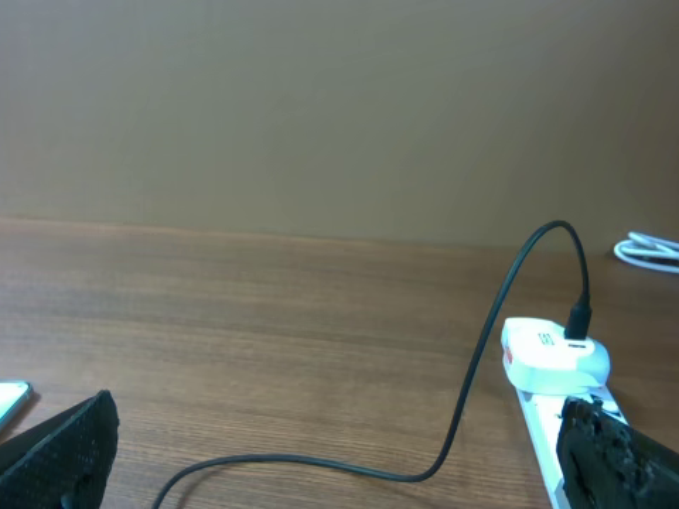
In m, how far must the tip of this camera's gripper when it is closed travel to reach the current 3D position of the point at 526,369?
0.278

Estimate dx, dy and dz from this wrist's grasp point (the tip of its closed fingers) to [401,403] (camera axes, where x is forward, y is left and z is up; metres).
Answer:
(0.265, -0.048, -0.082)

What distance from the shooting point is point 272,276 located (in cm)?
53.9

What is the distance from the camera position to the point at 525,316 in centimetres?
48.0

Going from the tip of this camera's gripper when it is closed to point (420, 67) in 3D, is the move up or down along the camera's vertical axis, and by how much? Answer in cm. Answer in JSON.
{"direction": "up", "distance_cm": 25.7}

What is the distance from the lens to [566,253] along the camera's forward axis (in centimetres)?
62.4

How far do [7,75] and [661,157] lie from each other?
838 mm

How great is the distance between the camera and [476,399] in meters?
0.366

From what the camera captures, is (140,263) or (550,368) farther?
(140,263)

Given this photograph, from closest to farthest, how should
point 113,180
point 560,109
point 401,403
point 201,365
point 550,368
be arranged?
point 550,368 < point 401,403 < point 201,365 < point 560,109 < point 113,180

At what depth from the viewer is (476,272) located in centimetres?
56.7

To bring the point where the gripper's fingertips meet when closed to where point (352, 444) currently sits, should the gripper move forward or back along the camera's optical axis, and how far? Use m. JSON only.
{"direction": "forward", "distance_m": 0.227}

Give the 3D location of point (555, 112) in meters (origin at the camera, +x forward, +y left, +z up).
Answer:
(0.550, -0.260, 0.171)

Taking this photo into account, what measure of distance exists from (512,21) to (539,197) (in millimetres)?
216

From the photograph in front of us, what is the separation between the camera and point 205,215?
0.654 meters

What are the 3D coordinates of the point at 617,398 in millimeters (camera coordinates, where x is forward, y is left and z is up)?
(372, -227, -117)

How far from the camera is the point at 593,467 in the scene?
0.082 m

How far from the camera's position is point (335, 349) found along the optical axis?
41.9 centimetres

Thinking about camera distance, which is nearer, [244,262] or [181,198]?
[244,262]

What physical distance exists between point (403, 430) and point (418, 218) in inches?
13.67

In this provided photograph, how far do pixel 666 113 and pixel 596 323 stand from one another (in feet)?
0.905

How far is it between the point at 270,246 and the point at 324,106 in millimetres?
193

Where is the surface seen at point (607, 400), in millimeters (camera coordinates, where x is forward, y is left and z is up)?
(333, -196, -107)

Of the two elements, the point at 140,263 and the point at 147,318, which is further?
the point at 140,263

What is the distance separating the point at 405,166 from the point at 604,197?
26.1 cm

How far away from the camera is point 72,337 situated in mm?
423

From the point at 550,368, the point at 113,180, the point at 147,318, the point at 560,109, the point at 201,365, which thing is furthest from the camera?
the point at 113,180
